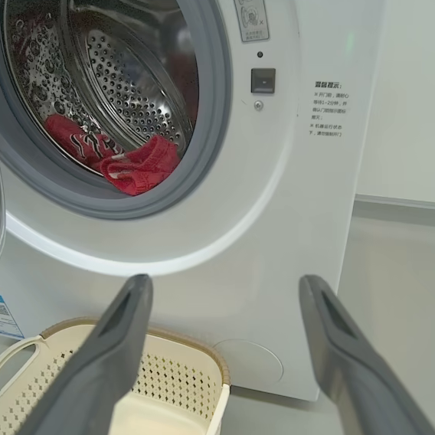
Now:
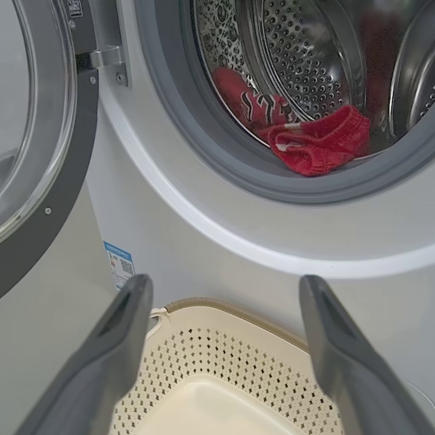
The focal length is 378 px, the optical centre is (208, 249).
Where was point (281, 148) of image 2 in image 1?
[113, 176]
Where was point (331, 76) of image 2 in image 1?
[162, 108]
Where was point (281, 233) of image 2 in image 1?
[125, 246]
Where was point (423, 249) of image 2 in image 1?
[225, 235]
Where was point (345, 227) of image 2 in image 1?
[170, 231]
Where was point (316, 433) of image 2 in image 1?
[196, 407]
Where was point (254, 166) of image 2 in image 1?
[89, 195]
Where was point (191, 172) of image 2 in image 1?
[38, 209]
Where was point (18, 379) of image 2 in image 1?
out of view
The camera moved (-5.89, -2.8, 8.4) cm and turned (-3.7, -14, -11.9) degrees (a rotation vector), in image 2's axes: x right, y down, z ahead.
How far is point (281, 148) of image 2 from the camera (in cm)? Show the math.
Same point in image 1: (113, 176)
Lens distortion: small
Without the rotation = (113, 176) rotated by (3.7, 14, 11.9) degrees = (225, 144)
Disparity in x = 225 - 281 = -56 px
Pixels from centre = 225 - 208 = 17 px
Depth = (focal length · move right - pixels from centre · move ahead) / disparity = (378 · (-5.89) - 17 · 8.4) / (-56) = (-2226.42 - 142.8) / (-56) = -2369.22 / (-56) = 42.3 cm
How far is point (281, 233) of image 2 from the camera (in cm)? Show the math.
Same point in image 1: (125, 246)
Lens distortion: small
Without the rotation = (125, 246) rotated by (3.7, 14, 11.9) degrees = (223, 215)
Disparity in x = 223 - 281 = -58 px
Pixels from centre = 223 - 208 = 15 px
Depth = (focal length · move right - pixels from centre · move ahead) / disparity = (378 · (-5.89) - 15 · 8.4) / (-58) = (-2226.42 - 126) / (-58) = -2352.42 / (-58) = 40.6 cm
